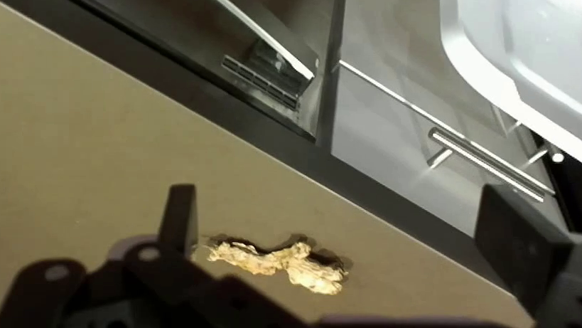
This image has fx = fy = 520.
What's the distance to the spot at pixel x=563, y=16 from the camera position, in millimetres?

587 millimetres.

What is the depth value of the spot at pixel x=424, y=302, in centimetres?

42.6 centimetres.

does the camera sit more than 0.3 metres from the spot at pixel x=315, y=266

Yep.

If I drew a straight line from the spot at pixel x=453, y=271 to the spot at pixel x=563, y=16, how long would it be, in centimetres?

34.9 centimetres.

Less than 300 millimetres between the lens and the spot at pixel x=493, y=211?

Yep.

